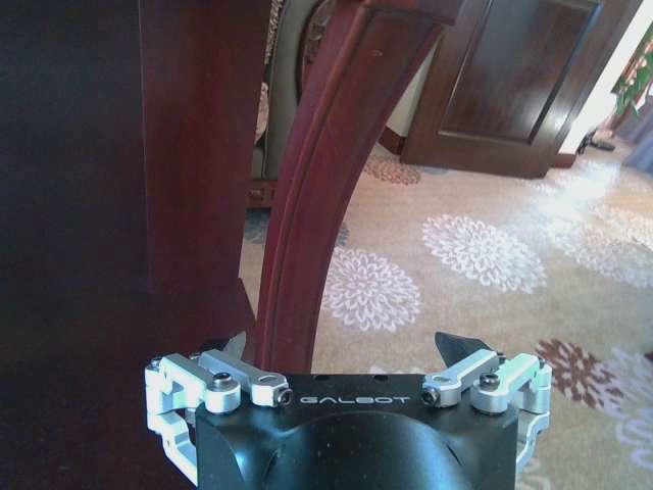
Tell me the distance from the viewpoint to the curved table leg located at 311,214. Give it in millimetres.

approximately 389 mm

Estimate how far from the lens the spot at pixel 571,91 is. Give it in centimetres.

approximately 186.0 cm

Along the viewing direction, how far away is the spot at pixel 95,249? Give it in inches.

approximately 27.6 in

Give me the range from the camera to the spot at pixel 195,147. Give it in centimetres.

approximately 66.8 cm

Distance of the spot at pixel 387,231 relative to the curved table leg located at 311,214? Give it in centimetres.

approximately 96.0 cm

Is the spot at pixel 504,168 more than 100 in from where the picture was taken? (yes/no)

no

